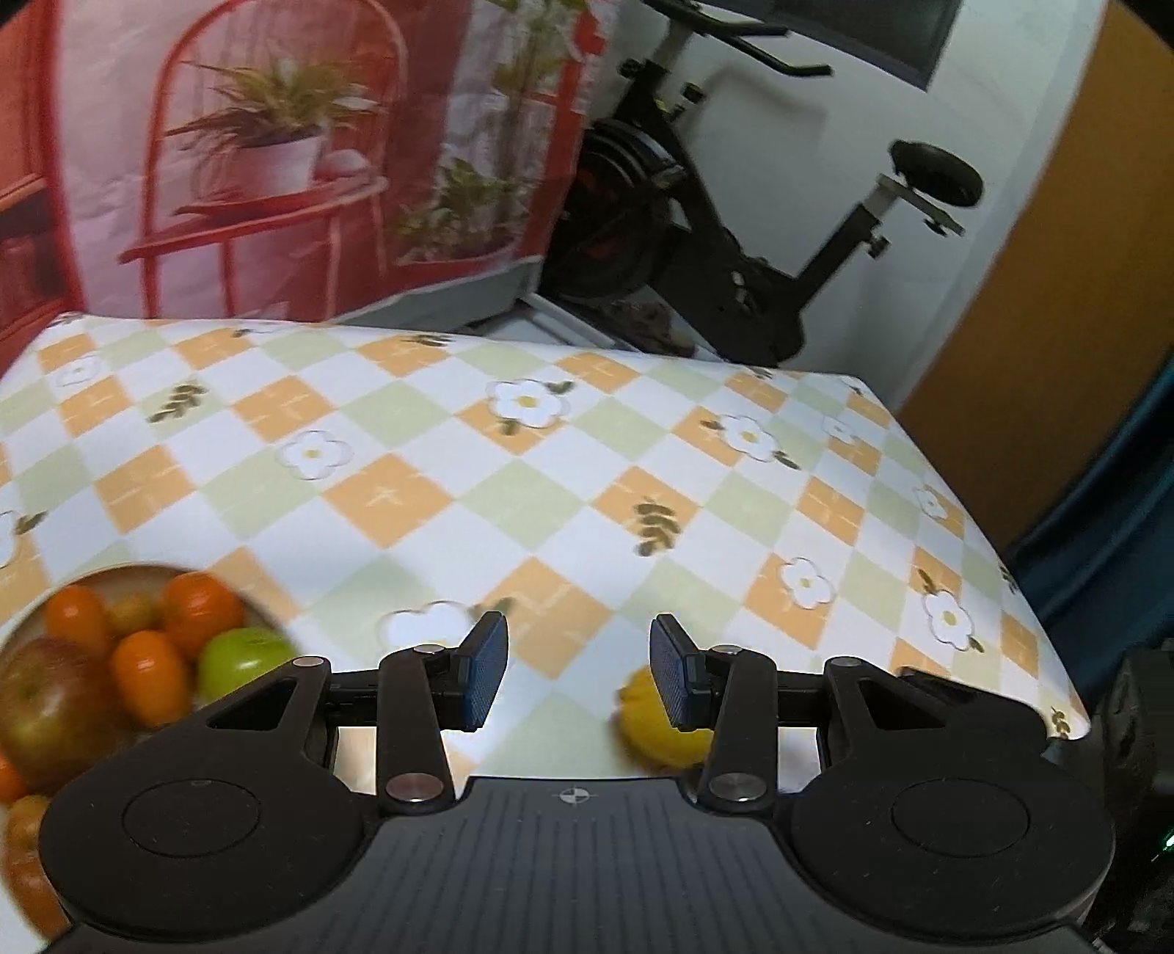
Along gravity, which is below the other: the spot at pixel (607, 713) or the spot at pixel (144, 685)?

the spot at pixel (607, 713)

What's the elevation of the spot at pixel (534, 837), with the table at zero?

0.173 m

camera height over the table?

0.236 m

